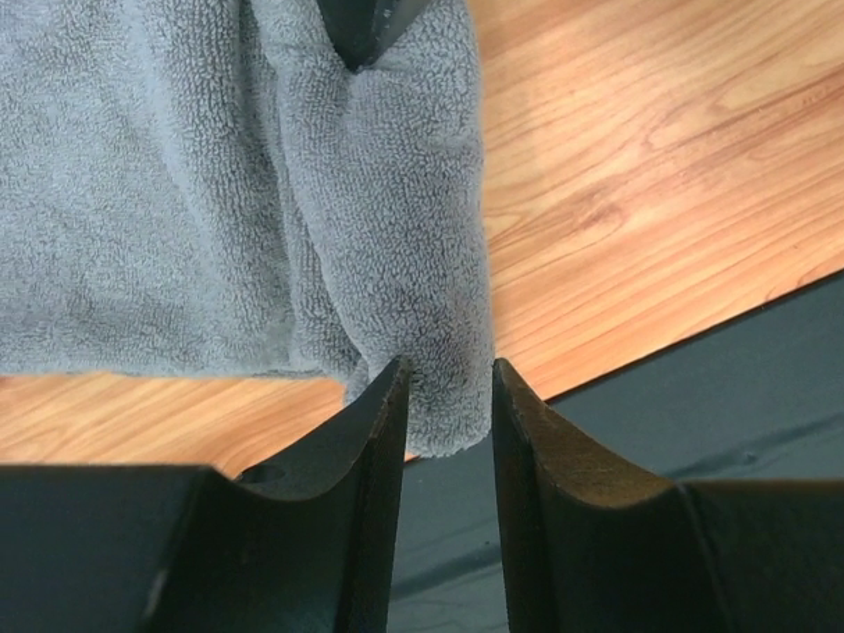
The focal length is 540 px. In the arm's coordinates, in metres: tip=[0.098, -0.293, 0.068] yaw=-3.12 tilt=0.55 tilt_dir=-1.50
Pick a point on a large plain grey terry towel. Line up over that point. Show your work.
Large plain grey terry towel: at (230, 205)
Where the gripper would land: (450, 373)
Offset right in the picture ≈ -0.068 m
Offset up in the picture ≈ 0.043 m
Picture right, in the arm's axes = (cos(yaw), sin(yaw)) = (cos(-3.12), sin(-3.12)) = (-1.000, -0.022)
Picture up, in the arm's axes = (-sin(yaw), cos(yaw)) = (0.022, -1.000)
Move = offset right × picture right + offset up × picture up = -0.068 × (-1.000, -0.022) + 0.043 × (0.022, -1.000) = (0.069, -0.042) m
New position = tip + move = (0.098, -0.293) + (0.069, -0.042) = (0.167, -0.335) m
Distance to move = √(0.069² + (-0.042)²) = 0.081 m
Already lined up (within 0.02 m)? 0.081 ≥ 0.02, so no
